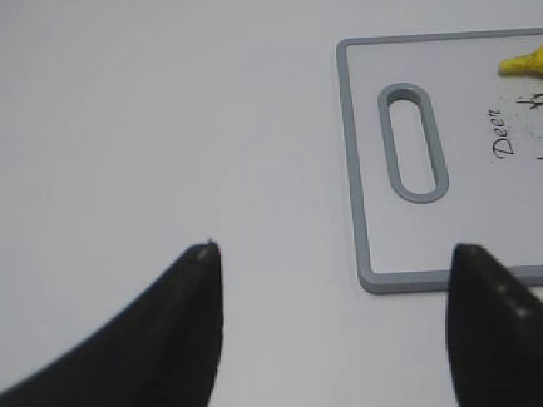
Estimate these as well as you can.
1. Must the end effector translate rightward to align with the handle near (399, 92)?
yep
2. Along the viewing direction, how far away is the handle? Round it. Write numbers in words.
nineteen inches
